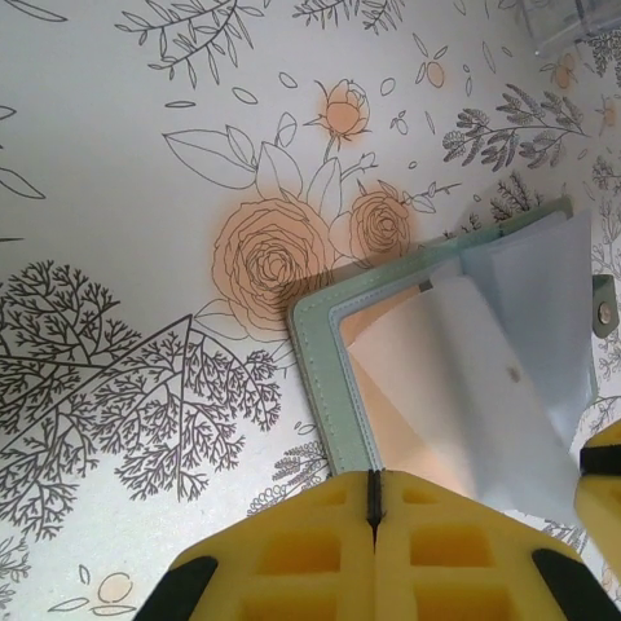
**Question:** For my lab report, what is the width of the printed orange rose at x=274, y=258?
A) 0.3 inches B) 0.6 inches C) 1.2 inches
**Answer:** C

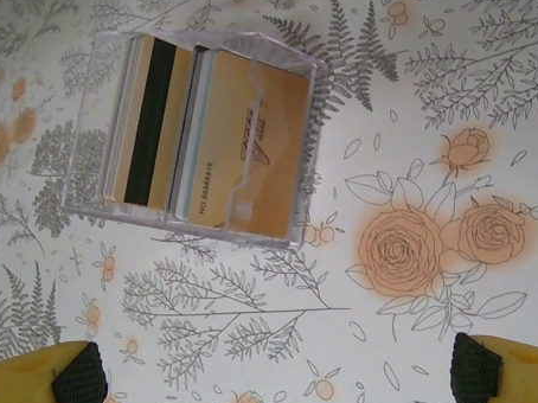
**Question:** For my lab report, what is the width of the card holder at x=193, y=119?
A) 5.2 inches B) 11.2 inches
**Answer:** A

